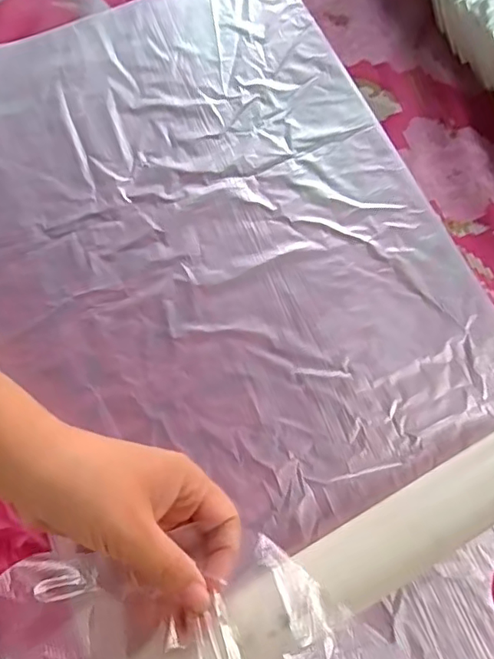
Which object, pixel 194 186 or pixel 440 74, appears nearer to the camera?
pixel 194 186

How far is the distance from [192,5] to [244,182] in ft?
0.51

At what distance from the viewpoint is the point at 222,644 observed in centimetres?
25.4

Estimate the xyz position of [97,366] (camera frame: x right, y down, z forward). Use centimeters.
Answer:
(-9.3, 2.3, 34.2)

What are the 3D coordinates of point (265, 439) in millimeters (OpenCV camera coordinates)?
(9, 66, 335)

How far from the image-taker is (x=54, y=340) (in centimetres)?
34.5

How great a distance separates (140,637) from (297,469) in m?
0.12

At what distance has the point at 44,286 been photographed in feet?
1.16

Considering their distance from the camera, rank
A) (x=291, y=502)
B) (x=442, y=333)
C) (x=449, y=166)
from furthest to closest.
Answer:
(x=449, y=166) → (x=442, y=333) → (x=291, y=502)

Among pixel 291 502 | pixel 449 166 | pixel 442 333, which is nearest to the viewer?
pixel 291 502

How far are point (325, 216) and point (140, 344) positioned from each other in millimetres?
151

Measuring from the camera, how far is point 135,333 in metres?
0.35

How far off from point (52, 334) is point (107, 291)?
0.04 meters

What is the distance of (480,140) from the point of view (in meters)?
0.41

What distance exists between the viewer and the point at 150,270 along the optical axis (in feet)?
1.20

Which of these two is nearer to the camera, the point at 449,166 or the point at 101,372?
the point at 101,372

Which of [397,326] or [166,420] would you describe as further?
[397,326]

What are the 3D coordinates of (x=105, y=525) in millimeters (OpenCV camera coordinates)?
(-62, 86, 241)

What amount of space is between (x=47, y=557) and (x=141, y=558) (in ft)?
0.17

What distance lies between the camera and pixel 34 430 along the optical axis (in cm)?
25.0

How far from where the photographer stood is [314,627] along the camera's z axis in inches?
10.43

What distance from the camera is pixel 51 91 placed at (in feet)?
1.31

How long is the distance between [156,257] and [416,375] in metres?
0.18
